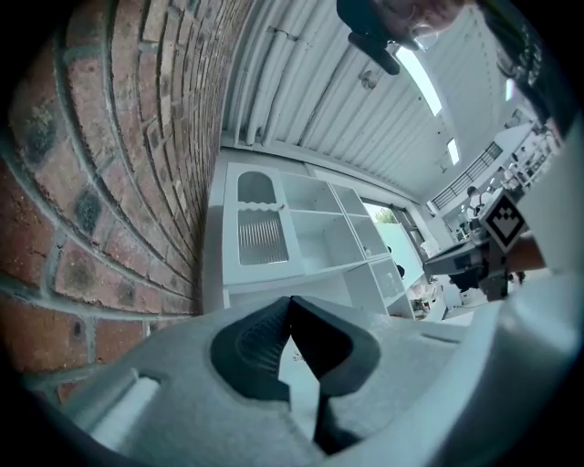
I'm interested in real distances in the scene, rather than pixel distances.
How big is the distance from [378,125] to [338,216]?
6.262 feet

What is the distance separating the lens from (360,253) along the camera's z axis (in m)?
0.71

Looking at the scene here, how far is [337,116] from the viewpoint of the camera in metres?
1.39

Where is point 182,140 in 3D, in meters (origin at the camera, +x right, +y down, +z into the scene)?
(-0.300, -0.249, 0.286)

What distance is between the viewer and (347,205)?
3.605 ft

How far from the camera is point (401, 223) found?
9.334 feet

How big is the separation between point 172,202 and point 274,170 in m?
0.61

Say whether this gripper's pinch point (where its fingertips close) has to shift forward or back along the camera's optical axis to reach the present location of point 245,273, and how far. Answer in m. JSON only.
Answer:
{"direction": "forward", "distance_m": 0.321}

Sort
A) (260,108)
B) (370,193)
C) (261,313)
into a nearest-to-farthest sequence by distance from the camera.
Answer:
(261,313) < (260,108) < (370,193)

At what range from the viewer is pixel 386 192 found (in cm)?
259.3

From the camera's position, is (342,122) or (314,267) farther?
(342,122)

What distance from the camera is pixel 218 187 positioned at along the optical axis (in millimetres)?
983

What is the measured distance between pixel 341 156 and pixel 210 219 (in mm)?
2067

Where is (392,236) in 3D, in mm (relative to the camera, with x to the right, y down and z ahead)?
(2023, 138, 2363)

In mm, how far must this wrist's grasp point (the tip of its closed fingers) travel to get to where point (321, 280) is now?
794

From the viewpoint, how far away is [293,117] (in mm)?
1352

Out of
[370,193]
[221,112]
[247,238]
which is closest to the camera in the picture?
[247,238]

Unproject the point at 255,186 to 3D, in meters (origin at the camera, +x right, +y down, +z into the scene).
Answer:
(-0.179, -0.218, 0.666)

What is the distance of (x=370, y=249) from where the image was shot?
0.91m

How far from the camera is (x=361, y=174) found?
2.12 metres

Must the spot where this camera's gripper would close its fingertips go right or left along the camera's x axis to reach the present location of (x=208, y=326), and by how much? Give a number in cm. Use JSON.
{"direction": "left", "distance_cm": 5.4}

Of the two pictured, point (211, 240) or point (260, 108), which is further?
point (260, 108)

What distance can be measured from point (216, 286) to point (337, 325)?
745 mm

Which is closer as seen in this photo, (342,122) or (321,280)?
(321,280)

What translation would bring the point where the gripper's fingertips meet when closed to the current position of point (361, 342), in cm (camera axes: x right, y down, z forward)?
(2.5, -0.2, -6.1)

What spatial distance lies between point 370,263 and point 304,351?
74.6 centimetres

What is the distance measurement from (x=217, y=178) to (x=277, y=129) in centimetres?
99.6
